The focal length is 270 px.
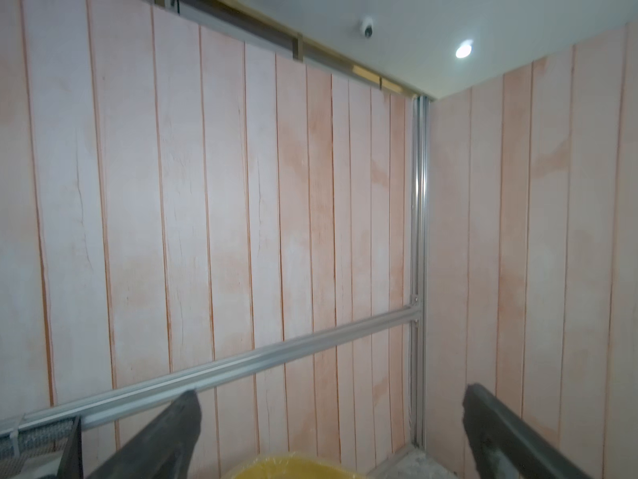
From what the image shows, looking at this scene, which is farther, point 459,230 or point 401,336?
point 401,336

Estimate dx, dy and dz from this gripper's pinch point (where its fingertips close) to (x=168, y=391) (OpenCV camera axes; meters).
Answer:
(-0.230, 0.162, 0.318)

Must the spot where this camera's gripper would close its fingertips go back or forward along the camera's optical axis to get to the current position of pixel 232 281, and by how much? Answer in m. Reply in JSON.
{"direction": "forward", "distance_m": 0.402}

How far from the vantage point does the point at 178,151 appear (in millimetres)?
450

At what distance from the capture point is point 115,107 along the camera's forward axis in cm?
40.6

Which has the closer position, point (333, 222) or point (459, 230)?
point (333, 222)

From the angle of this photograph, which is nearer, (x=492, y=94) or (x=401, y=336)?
(x=492, y=94)

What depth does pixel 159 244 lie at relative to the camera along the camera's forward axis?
43.8 cm

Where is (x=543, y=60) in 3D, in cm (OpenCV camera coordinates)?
(45.6, -33.8, 52.5)

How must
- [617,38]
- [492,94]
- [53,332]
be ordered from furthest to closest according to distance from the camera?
[492,94] → [617,38] → [53,332]

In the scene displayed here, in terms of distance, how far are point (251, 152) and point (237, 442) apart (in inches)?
19.80

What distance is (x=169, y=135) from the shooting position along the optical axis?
1.452 ft

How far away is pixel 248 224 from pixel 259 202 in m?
0.044

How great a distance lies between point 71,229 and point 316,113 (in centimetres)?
45.6

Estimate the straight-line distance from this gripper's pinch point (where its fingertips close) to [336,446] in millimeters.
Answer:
661

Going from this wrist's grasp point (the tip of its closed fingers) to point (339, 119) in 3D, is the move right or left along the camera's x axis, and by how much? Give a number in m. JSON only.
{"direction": "right", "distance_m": 0.043}

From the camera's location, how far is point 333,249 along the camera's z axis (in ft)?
2.013

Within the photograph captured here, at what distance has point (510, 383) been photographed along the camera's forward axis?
23.08 inches

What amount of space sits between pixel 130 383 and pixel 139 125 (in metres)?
0.363

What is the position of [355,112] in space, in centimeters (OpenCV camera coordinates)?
(8.8, -28.1, 64.0)

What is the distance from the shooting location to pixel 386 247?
0.702 metres

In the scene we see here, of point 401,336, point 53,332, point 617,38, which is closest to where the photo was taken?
point 53,332

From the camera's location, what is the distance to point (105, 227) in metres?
0.402

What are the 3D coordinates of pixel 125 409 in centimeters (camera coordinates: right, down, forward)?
(-26.7, 22.1, 38.2)

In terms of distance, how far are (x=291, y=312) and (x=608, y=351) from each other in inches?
23.52

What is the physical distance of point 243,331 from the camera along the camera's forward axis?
50.6 cm

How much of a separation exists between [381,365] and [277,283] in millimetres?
371
